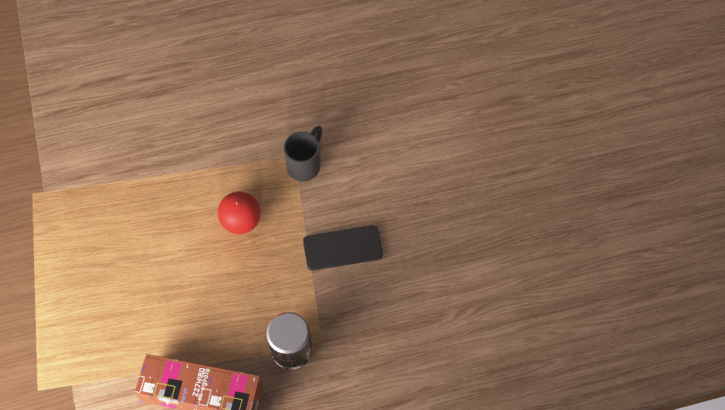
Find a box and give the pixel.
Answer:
(196,386)

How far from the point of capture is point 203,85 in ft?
6.693

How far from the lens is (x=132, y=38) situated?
2.088 metres

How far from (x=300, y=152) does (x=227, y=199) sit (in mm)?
195

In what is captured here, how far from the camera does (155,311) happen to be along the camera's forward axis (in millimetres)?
1839

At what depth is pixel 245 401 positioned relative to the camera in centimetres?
170.2

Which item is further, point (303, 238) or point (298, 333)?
point (303, 238)

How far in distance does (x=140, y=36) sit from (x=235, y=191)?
448mm

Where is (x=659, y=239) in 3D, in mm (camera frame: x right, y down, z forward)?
(564, 66, 1902)

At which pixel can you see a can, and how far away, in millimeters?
(289, 340), 1702 millimeters

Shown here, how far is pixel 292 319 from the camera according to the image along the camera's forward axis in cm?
171.8

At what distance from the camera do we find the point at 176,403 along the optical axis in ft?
5.640

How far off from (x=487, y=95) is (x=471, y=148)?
127 mm

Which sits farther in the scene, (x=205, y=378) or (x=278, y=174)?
(x=278, y=174)

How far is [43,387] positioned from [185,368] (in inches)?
10.62

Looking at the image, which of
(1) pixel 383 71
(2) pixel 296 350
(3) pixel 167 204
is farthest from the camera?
(1) pixel 383 71

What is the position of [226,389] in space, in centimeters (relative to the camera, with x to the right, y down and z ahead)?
(-23.1, 31.6, 171.0)

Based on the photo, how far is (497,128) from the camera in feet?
6.565

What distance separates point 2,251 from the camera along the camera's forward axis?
2.841 m
